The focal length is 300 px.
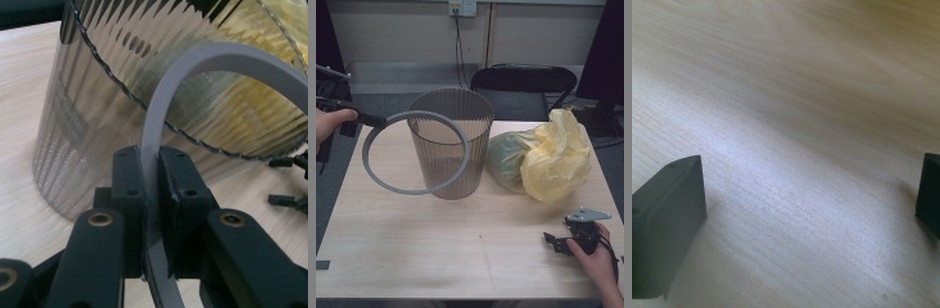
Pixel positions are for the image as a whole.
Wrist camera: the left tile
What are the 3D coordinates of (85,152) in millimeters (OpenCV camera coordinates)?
(-51, -1, 222)

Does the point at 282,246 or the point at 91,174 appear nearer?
the point at 91,174

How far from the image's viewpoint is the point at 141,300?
367mm

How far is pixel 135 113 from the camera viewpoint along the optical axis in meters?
0.159

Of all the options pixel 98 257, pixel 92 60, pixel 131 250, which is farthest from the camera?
pixel 92 60

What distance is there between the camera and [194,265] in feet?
0.275

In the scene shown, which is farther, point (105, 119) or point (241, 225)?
point (105, 119)

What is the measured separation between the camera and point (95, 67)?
158 mm

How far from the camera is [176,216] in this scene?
3.08 inches

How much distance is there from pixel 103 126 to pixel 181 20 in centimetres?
13.3

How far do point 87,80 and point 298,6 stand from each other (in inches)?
14.06

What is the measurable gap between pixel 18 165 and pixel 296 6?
40.8cm

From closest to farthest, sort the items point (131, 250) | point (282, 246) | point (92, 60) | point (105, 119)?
point (131, 250) < point (92, 60) < point (105, 119) < point (282, 246)

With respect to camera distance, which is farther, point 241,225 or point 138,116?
point 138,116

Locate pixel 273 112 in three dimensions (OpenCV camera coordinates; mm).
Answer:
(85, -30, 226)

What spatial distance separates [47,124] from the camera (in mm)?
255

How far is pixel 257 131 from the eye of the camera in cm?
23.1

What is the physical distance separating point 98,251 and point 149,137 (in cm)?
5.7

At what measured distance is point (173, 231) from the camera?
3.17 inches

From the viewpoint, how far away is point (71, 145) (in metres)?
0.230

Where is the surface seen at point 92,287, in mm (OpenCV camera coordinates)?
(-11, 23, 52)

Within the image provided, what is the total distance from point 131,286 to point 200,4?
31.4 centimetres

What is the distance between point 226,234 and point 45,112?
0.757 feet
